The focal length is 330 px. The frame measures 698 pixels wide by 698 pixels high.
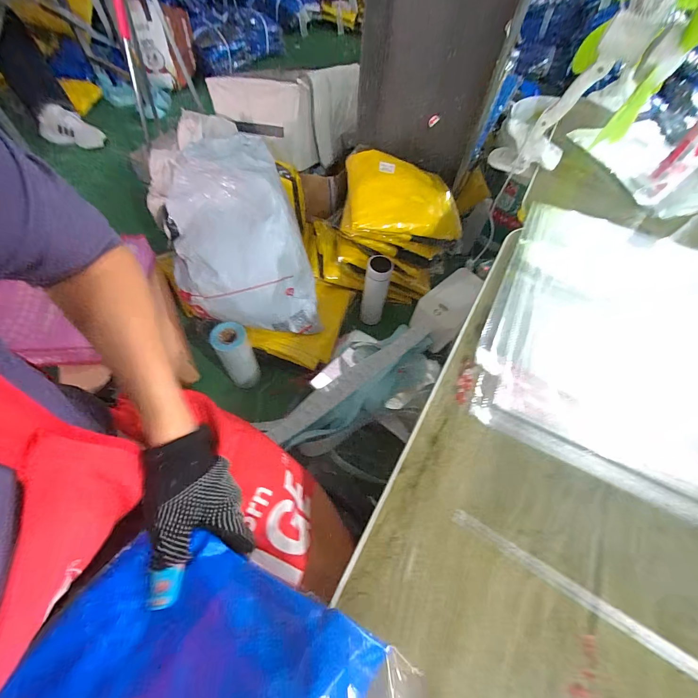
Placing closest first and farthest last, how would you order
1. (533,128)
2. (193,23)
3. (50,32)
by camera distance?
(533,128)
(50,32)
(193,23)

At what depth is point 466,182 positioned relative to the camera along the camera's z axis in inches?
39.09

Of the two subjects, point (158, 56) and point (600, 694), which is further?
point (158, 56)

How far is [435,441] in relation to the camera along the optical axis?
14.98 inches

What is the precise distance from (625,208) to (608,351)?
40.5cm

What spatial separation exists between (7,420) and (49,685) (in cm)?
19.7

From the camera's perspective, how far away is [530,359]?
0.437m

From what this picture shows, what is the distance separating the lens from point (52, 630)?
233 mm

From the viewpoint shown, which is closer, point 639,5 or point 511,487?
point 511,487

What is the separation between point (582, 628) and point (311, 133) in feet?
3.417

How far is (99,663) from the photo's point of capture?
0.222m

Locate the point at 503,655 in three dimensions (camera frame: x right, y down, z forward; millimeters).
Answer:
(135, 268, 289)

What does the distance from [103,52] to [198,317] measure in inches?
50.32

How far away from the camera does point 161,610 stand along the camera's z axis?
0.245m

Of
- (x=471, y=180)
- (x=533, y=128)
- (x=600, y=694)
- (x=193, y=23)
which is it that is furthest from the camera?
(x=193, y=23)

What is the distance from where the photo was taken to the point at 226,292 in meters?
0.760

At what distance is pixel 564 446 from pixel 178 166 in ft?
2.939

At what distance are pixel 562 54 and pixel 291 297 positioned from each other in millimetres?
2504

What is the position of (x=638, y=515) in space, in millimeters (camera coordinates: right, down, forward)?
(310, 178, 355)

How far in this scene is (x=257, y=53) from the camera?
5.245ft

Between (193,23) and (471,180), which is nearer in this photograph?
(471,180)

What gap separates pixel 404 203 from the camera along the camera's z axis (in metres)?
0.786

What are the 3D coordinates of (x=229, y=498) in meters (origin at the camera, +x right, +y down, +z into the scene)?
(-0.110, 0.137, 0.305)
